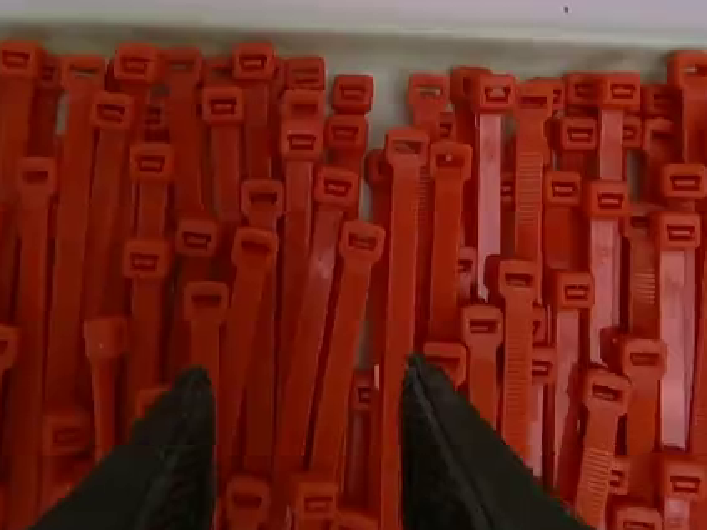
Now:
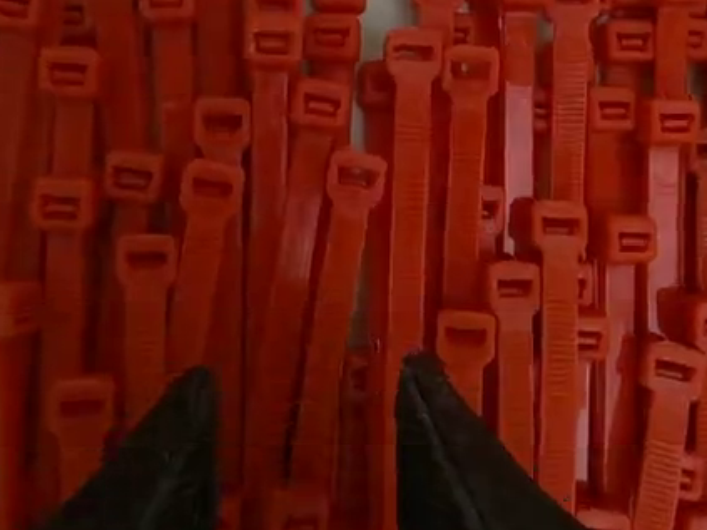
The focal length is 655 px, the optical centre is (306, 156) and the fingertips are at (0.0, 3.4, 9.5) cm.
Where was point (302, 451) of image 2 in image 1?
[319, 447]
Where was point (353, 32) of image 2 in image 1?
[361, 130]
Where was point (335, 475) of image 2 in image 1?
[344, 466]
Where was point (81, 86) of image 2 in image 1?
[159, 172]
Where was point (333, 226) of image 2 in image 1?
[344, 278]
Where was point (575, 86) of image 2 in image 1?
[533, 171]
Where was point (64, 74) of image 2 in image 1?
[148, 163]
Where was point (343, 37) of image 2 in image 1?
[354, 134]
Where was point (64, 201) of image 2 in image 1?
[146, 257]
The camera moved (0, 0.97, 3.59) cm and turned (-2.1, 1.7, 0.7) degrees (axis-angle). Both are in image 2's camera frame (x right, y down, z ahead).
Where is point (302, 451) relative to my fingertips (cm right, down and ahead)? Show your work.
Same point in image 1: (319, 447)
Lens distortion: small
With the camera's turn undone = (319, 447) rotated by (2.1, -1.7, -0.7) degrees = (303, 419)
Disparity in y = 419 - 451 = -32 px
Pixels from centre = 419 - 156 = 263 px
Depth = (focal length * move down - pixels from centre * move ahead) / disparity = (655 * 0.97 - 263 * 3.59) / (-32) = (635.35 - 944.17) / (-32) = -308.82 / (-32) = 9.7 cm
Right of the camera = (x - centre x) * depth / focal length = (302 - 306) * 9.7 / 655 = -0.1 cm
Down from the camera = (y - centre y) * depth / focal length = (451 - 156) * 9.7 / 655 = 4.4 cm
Offset = (right, down, depth) - fingertips = (-0.1, 4.4, 9.7) - (0.0, 3.4, 9.5) = (-0.1, 1.0, 0.2) cm
If I closed now, would that point be between the fingertips? yes
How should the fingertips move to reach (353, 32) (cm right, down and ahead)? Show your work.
Same point in image 1: (361, 130)
Lens distortion: small
With the camera's turn undone = (361, 130) rotated by (2.1, -1.7, -0.7) degrees = (341, 105)
Disparity in y = 105 - 32 = 73 px
Pixels from centre = 105 - 156 = -51 px
Depth = (focal length * move down - pixels from centre * move ahead) / disparity = (655 * 0.97 - (-51) * 3.59) / 73 = (635.35 - (-183.09)) / 73 = 818.44 / 73 = 11.2 cm
Right of the camera = (x - centre x) * depth / focal length = (353 - 306) * 11.2 / 655 = 0.8 cm
Down from the camera = (y - centre y) * depth / focal length = (32 - 156) * 11.2 / 655 = -2.1 cm
Offset = (right, down, depth) - fingertips = (0.8, -2.1, 11.2) - (0.0, 3.4, 9.5) = (0.8, -5.5, 1.7) cm
If I closed now, would that point be between the fingertips? no
